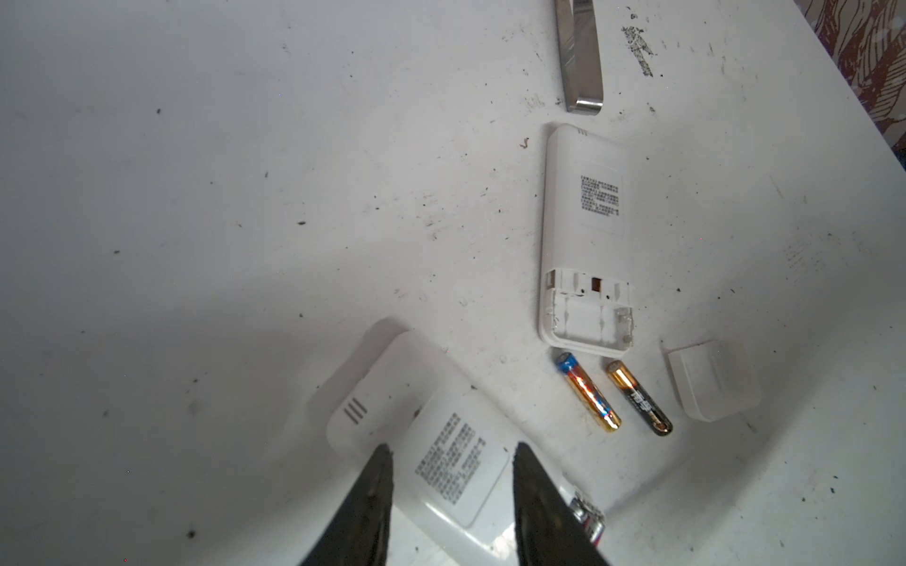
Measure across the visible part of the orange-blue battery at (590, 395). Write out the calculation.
Physical size: about 4.5 cm
Edges: (561, 355), (615, 430)
Apparent size = sqrt((615 - 561)^2 + (430 - 355)^2) = 92 px
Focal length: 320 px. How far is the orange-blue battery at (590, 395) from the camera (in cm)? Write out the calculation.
Depth = focal length * physical size / apparent size = 320 * 4.5 / 92 = 15.7 cm
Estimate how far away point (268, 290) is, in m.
0.14
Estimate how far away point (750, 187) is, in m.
0.26
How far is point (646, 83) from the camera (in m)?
0.25
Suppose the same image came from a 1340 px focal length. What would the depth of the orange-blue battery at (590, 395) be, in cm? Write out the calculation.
Depth = focal length * physical size / apparent size = 1340 * 4.5 / 92 = 65.5 cm
